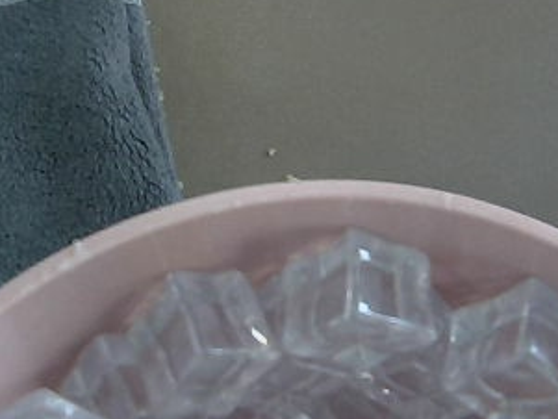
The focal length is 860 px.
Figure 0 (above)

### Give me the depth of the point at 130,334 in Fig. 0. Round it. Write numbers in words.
Eighteen centimetres

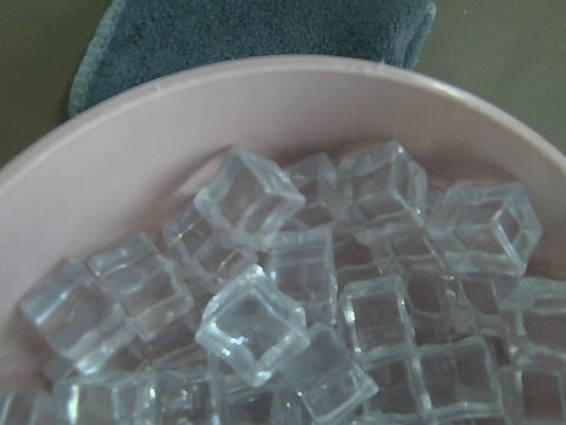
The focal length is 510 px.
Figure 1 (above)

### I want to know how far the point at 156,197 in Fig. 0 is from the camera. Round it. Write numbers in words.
Twenty-four centimetres

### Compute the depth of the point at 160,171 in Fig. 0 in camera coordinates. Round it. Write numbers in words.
Twenty-four centimetres

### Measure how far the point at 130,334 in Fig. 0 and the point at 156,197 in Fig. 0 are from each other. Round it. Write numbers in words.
Seven centimetres

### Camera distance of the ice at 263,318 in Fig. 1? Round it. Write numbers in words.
Sixteen centimetres

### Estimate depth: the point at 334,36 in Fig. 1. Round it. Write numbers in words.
Twenty-two centimetres

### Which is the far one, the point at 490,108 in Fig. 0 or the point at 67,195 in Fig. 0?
The point at 490,108 in Fig. 0

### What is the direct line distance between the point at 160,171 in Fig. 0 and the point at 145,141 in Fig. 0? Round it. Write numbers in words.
One centimetre

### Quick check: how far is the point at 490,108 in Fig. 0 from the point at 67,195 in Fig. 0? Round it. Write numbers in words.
Fourteen centimetres

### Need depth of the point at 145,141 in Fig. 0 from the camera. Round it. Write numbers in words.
Twenty-four centimetres

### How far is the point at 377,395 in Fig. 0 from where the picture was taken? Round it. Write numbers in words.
Eighteen centimetres

